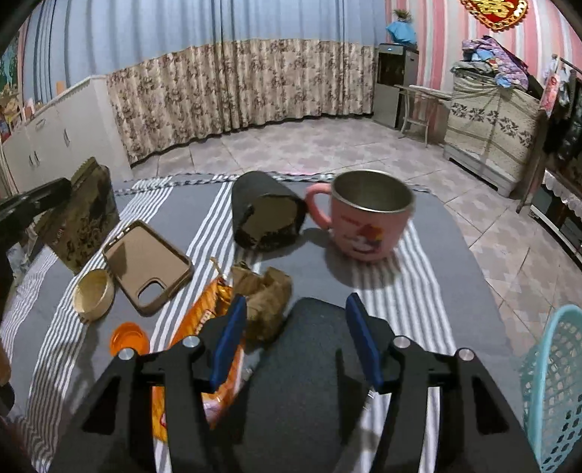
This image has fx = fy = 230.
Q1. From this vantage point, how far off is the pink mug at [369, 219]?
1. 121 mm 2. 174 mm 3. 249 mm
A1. 2

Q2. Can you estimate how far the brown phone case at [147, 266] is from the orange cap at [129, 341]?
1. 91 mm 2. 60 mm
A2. 1

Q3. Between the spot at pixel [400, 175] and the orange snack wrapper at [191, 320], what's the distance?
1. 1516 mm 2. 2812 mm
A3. 1

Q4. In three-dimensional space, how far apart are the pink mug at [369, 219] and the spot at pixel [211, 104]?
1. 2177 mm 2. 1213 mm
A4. 1

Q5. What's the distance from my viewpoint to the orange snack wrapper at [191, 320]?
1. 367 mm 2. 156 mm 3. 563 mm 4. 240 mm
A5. 2

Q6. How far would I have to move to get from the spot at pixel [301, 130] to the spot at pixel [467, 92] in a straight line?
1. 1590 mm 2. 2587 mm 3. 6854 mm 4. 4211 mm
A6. 1

